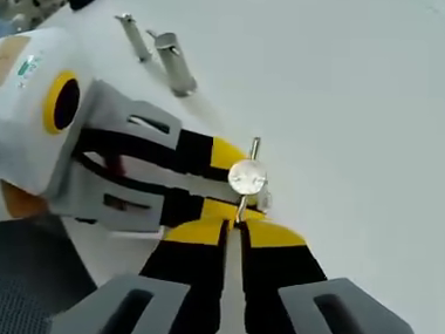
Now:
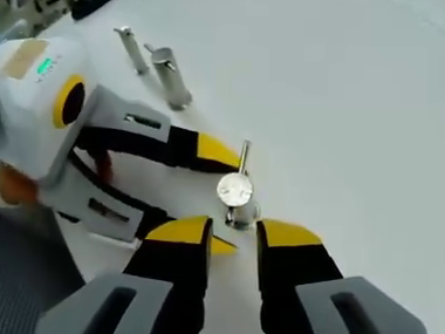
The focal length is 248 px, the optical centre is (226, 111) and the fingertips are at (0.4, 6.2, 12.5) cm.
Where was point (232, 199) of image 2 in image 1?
[245, 187]
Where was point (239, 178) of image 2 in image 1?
[251, 165]
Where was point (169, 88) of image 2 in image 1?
[172, 73]
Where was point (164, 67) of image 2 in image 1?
[168, 52]
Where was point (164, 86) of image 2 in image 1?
[167, 71]
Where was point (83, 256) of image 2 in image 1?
[95, 260]
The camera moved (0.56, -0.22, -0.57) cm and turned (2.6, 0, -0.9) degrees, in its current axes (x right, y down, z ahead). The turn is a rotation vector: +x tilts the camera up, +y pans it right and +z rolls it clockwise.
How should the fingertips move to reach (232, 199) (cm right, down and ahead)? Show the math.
Same point in image 1: (245, 187)
Lens distortion: small
Without the rotation = (245, 187) rotated by (-2.6, 0, 0.9) degrees = (244, 200)
Shift in x = 244 - 232 = 12 px
Pixels from centre = 244 - 226 = 18 px
Depth = (focal length * move right - pixels from centre * move ahead) / shift = (248 * 0.56 - 18 * (-0.57)) / 12 = (138.88 - (-10.26)) / 12 = 149.14 / 12 = 12.4 cm
Right of the camera ≈ 0.3 cm
Down from the camera ≈ 4.6 cm
From the fingertips = (right, down, depth) - fingertips = (0.3, 4.6, 12.4) - (0.4, 6.2, 12.5) = (-0.1, -1.6, -0.1) cm
Between the fingers? maybe
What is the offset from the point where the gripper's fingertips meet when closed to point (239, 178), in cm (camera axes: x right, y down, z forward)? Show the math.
Same point in image 1: (251, 165)
Lens distortion: small
Without the rotation = (251, 165) rotated by (-2.6, 0, 0.9) degrees = (250, 177)
Shift in x = 250 - 239 = 11 px
Pixels from centre = 250 - 226 = 24 px
Depth = (focal length * move right - pixels from centre * move ahead) / shift = (248 * 0.56 - 24 * (-0.57)) / 11 = (138.88 - (-13.68)) / 11 = 152.56 / 11 = 13.9 cm
Right of the camera = (x - centre x) * depth / focal length = (239 - 226) * 13.9 / 248 = 0.7 cm
Down from the camera = (y - centre y) * depth / focal length = (178 - 111) * 13.9 / 248 = 3.8 cm
From the fingertips = (right, down, depth) - fingertips = (0.7, 3.8, 13.9) - (0.4, 6.2, 12.5) = (0.3, -2.4, 1.4) cm
Between the fingers? no
